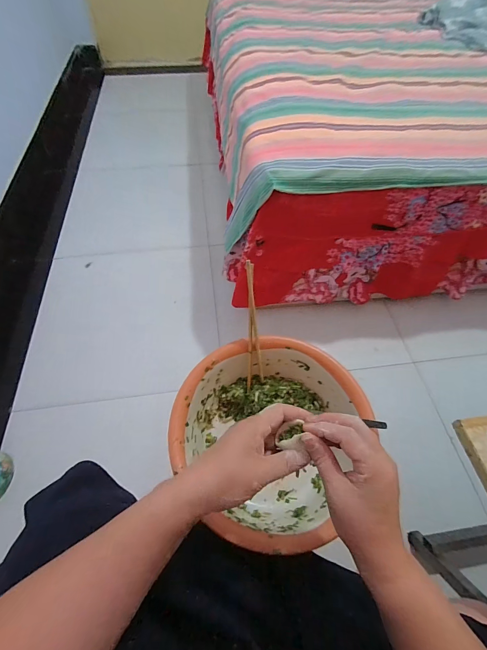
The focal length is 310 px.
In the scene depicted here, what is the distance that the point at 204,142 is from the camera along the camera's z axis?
5.573 ft

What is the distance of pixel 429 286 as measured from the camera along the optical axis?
3.406 ft

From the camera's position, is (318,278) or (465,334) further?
(465,334)

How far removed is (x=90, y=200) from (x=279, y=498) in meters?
1.38

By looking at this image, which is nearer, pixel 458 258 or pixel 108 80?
pixel 458 258

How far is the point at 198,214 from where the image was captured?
134.6 centimetres

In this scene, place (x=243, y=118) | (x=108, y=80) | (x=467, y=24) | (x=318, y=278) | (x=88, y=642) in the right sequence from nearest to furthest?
(x=88, y=642)
(x=243, y=118)
(x=318, y=278)
(x=467, y=24)
(x=108, y=80)

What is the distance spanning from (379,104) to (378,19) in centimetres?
80.6

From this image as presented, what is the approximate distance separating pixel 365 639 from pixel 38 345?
102.3cm

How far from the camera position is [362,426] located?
0.933 feet

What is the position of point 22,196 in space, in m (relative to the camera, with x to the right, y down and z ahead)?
(-0.912, -0.532, 1.260)

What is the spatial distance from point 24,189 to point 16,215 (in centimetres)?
15.2

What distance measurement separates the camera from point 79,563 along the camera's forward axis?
9.47 inches

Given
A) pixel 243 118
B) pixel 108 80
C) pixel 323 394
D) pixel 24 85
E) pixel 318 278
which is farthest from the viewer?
pixel 108 80

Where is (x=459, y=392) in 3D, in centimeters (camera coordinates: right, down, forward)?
(61.0, 19.0, 85.9)

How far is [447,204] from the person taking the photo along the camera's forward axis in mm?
754

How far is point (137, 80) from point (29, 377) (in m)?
2.09

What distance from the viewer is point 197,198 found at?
1.40 metres

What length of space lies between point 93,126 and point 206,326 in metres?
1.51

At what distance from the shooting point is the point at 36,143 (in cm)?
143.7

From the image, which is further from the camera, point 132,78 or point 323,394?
point 132,78

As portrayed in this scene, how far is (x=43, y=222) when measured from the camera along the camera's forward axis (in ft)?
4.49

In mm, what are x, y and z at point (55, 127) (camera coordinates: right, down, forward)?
(-1034, -1082, 1676)
